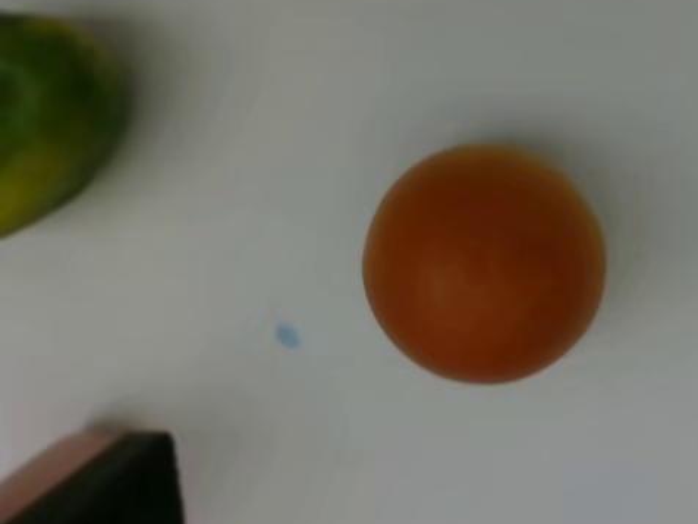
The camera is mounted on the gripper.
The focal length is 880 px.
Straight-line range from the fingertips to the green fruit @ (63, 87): 6.8 in.
